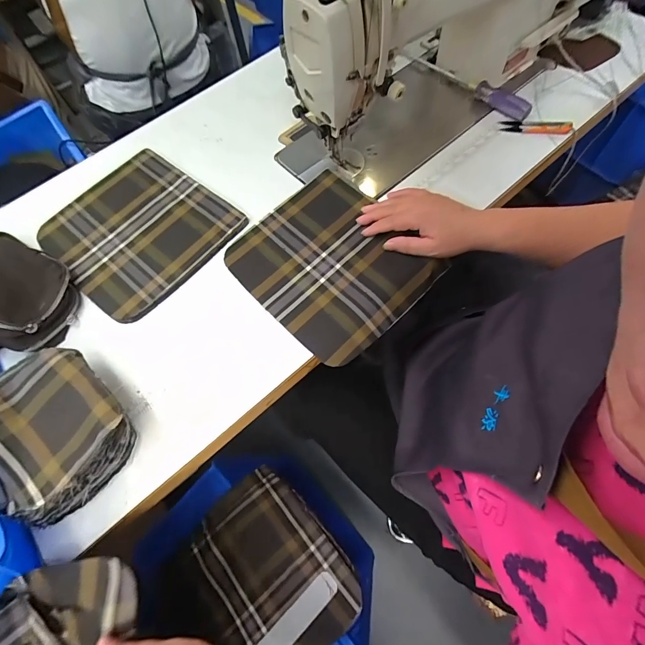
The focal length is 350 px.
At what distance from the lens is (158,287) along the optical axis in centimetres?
46.9

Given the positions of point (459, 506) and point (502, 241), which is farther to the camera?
point (502, 241)

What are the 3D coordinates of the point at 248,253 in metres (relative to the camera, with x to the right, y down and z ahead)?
(-0.103, -0.096, 0.493)

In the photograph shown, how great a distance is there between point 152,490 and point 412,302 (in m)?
0.376

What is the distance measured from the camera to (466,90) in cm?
60.8

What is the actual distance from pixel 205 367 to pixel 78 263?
0.250 metres

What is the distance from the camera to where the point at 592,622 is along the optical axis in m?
0.163

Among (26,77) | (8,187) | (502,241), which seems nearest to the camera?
(502,241)

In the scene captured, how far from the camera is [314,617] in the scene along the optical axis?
471 millimetres

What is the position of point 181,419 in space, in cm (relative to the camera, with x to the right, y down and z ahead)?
(-16.6, 11.3, 41.1)

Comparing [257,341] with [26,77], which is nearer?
[257,341]

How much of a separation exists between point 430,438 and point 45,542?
41.3cm

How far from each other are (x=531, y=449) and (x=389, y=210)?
0.336 m

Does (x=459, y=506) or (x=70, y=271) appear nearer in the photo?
(x=459, y=506)

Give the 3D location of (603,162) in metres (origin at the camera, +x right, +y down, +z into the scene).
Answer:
(0.632, -0.360, 0.788)

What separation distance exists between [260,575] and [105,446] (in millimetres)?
308

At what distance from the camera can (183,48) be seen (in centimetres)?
85.4

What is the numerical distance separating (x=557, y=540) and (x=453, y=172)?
486 mm

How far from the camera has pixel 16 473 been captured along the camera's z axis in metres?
0.338

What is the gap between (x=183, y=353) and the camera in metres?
0.441

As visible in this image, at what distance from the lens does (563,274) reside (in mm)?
306

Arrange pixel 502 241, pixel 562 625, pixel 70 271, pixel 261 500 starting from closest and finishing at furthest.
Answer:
pixel 562 625
pixel 502 241
pixel 70 271
pixel 261 500

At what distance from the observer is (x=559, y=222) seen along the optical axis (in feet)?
1.426
